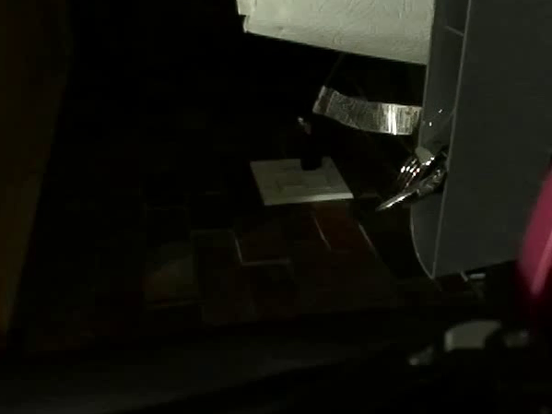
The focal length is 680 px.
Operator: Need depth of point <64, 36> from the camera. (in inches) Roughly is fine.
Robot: ~53 in
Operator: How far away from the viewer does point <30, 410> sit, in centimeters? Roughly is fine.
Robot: ~46 cm
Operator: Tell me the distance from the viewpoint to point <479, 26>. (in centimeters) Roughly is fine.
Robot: ~47 cm
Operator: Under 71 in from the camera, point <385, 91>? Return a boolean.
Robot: true
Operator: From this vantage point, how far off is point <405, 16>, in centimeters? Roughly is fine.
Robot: ~61 cm
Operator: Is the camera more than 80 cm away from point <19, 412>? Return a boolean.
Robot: false
